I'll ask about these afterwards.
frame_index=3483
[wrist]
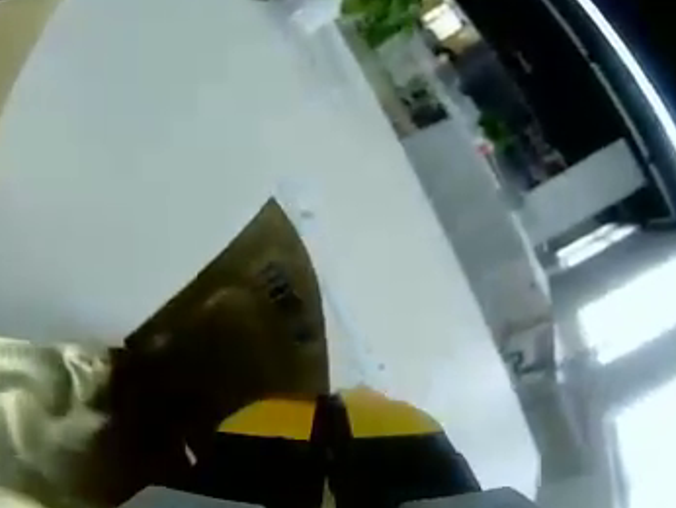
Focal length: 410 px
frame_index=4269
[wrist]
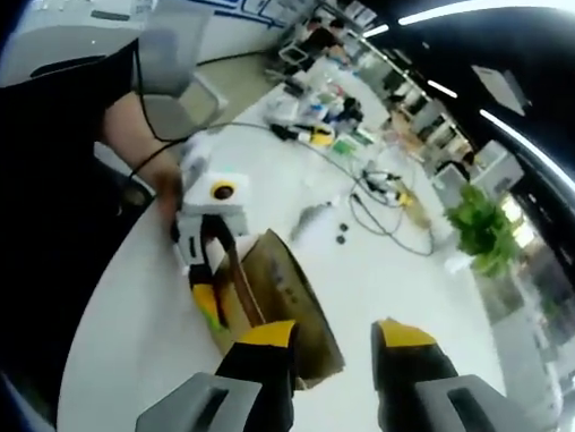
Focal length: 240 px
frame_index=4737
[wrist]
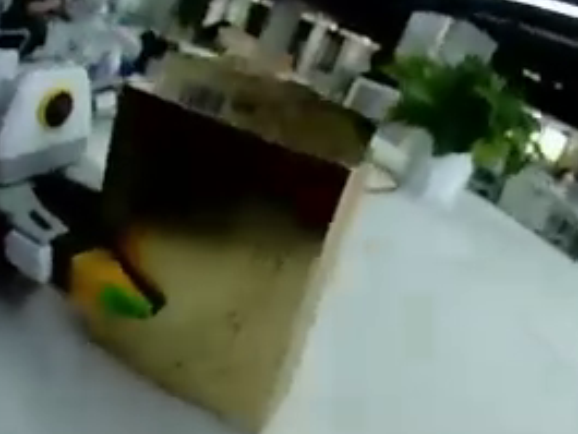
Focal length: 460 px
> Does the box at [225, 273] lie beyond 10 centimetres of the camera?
yes
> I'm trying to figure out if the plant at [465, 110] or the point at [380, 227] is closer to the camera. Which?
the point at [380, 227]
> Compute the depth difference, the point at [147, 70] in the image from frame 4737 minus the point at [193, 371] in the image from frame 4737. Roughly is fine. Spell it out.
seventy centimetres
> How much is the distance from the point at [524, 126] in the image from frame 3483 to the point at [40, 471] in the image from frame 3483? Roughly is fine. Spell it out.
five hundred seventy-five centimetres
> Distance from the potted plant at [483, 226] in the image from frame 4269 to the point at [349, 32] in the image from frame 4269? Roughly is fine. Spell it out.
five hundred seventy-seven centimetres
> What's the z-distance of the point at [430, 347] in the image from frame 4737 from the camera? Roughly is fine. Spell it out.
thirty-eight centimetres
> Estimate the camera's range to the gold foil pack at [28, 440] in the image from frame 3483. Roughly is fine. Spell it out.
fourteen centimetres
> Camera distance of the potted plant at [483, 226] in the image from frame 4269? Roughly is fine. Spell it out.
fifty-eight centimetres
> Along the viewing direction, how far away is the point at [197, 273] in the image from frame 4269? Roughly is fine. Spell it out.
twenty-three centimetres
